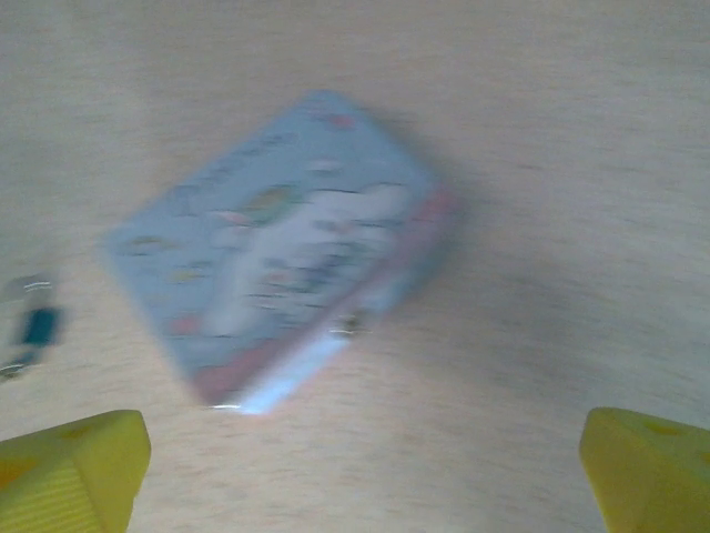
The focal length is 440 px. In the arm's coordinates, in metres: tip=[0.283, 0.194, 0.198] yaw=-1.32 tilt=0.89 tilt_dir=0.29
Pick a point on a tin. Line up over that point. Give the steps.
Tin: pixel (277, 244)
Where the gripper would land: (377, 458)
Gap right in the picture ≈ -0.052 m
Gap up in the picture ≈ 0.108 m
Picture right, in the arm's axes = (cos(yaw), sin(yaw)) = (cos(-1.32), sin(-1.32)) = (0.248, -0.969)
Picture up, in the arm's axes = (-sin(yaw), cos(yaw)) = (0.969, 0.248)
Move = gap right * picture right + gap up * picture up = -0.052 * (0.248, -0.969) + 0.108 * (0.969, 0.248) = (0.092, 0.077) m
New position = tip + move = (0.283, 0.194) + (0.092, 0.077) = (0.375, 0.271) m
Distance to move = sqrt(0.092^2 + 0.077^2) = 0.120 m
Lined up before moving (within 0.02 m)? 0.120 >= 0.02, so no
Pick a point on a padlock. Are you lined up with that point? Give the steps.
Padlock: pixel (39, 325)
Where the gripper would land: (377, 458)
Gap right in the picture ≈ -0.243 m
Gap up in the picture ≈ 0.089 m
Picture right, in the arm's axes = (cos(yaw), sin(yaw)) = (cos(-1.32), sin(-1.32)) = (0.248, -0.969)
Picture up, in the arm's axes = (-sin(yaw), cos(yaw)) = (0.969, 0.248)
Move = gap right * picture right + gap up * picture up = -0.243 * (0.248, -0.969) + 0.089 * (0.969, 0.248) = (0.026, 0.258) m
New position = tip + move = (0.283, 0.194) + (0.026, 0.258) = (0.309, 0.452) m
Distance to move = sqrt(0.026^2 + 0.258^2) = 0.259 m
Lined up (within 0.02 m)? 0.259 >= 0.02, so no
